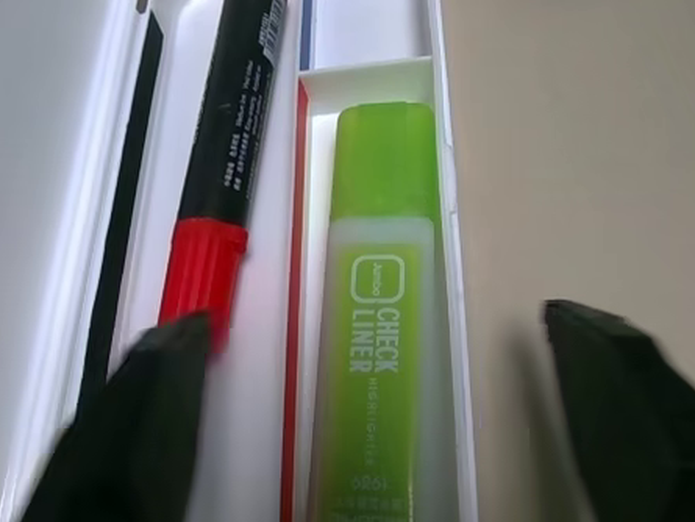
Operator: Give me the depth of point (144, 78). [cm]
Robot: Roughly 17.9 centimetres.
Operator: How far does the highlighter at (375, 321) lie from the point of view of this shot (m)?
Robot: Around 0.131 metres.
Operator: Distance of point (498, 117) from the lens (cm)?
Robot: Close to 17.0 centimetres.
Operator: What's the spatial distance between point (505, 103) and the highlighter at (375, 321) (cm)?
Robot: Straight line: 7.8 centimetres.
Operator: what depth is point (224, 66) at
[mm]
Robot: Around 168 millimetres.
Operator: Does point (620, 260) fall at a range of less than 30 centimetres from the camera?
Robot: yes
